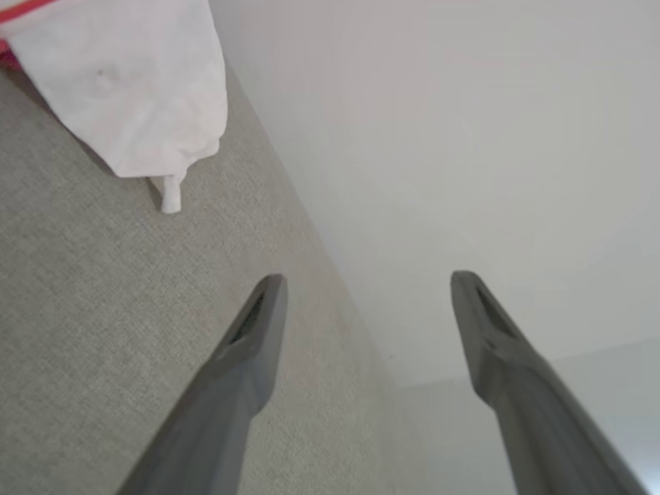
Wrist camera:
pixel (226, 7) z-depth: 17.8 in.
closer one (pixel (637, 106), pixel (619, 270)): Pixel (637, 106).
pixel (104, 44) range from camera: 6.7 in.
